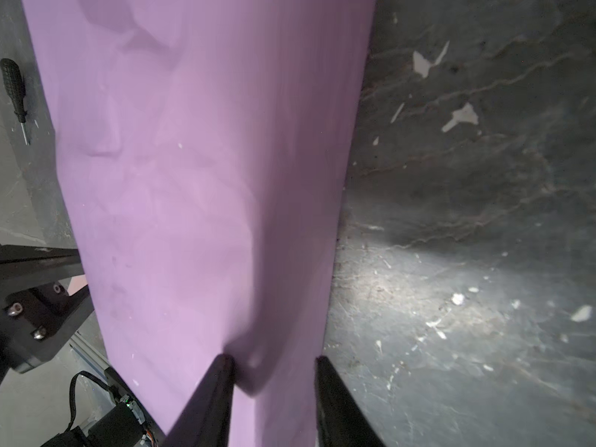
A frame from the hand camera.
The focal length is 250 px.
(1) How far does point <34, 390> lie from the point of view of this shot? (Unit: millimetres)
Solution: 497 millimeters.
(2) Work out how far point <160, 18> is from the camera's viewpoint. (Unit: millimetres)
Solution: 60 millimeters.
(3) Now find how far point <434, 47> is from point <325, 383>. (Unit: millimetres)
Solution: 118 millimeters.
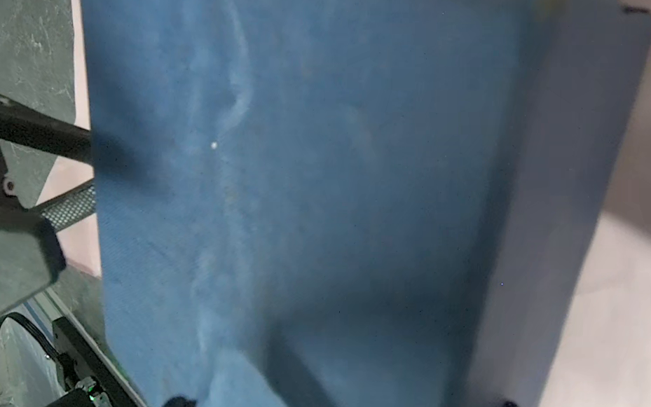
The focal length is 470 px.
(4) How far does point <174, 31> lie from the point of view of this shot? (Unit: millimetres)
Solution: 103 millimeters.
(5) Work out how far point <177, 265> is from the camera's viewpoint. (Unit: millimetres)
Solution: 127 millimeters.
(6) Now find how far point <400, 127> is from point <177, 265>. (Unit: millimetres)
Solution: 80 millimeters.
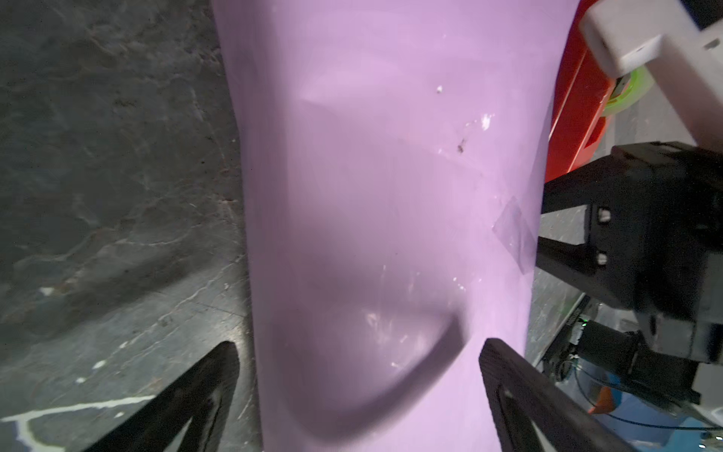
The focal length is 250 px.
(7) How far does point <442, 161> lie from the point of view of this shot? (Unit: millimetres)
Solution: 75 millimeters.
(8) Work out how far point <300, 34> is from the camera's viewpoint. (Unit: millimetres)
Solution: 54 millimeters.
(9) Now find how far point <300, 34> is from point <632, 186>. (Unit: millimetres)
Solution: 145 millimeters.
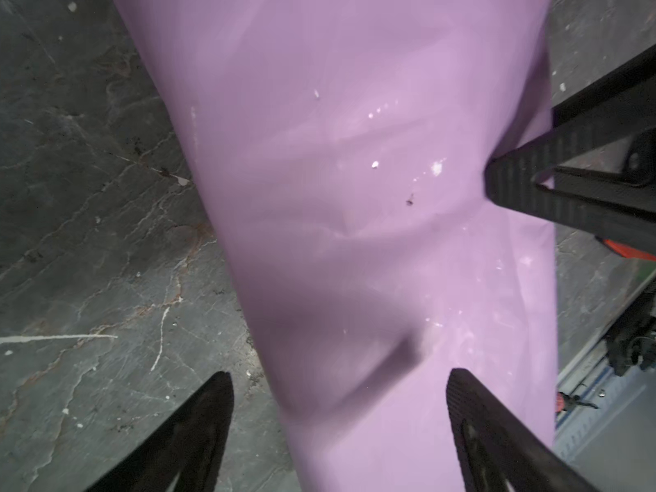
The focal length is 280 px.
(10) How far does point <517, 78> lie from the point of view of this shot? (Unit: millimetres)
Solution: 81 millimeters.
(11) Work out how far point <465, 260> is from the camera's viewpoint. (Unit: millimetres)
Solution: 100 millimeters.
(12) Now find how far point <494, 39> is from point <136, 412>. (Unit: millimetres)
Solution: 210 millimeters.
